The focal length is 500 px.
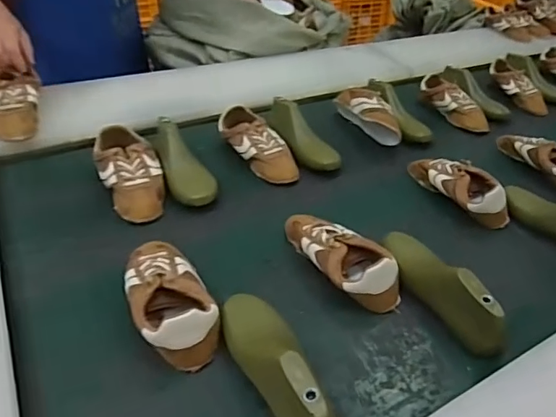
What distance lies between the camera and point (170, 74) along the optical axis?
1.267 metres

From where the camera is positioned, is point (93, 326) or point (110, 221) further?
point (110, 221)

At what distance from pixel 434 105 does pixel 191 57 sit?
684 millimetres

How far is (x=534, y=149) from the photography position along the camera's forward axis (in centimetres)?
98.5

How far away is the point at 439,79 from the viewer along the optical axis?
4.052 ft

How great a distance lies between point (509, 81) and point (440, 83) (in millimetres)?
252

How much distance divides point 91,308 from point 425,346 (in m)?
0.463

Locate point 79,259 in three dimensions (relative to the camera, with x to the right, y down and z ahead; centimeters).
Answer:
(-29.2, 7.5, 84.0)

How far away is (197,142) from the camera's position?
42.71 inches

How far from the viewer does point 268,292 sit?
2.507 feet

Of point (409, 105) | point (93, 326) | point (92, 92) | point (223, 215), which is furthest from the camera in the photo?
point (409, 105)

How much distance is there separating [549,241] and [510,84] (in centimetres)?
64.2

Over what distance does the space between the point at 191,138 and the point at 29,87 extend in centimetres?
33.8

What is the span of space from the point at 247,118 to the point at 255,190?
7.82 inches

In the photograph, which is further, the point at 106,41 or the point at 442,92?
the point at 106,41

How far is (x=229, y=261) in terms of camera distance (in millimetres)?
820

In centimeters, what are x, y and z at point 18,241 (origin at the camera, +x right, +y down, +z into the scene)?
(-39.3, 5.0, 87.9)

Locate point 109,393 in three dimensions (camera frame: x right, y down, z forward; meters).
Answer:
(-0.192, 0.219, 0.654)

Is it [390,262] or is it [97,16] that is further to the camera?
[97,16]

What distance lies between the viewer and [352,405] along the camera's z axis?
2.024 ft

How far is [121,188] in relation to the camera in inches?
36.88

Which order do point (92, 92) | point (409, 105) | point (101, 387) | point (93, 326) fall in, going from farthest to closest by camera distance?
point (409, 105), point (92, 92), point (93, 326), point (101, 387)

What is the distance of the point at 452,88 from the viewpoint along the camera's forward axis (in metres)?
1.216
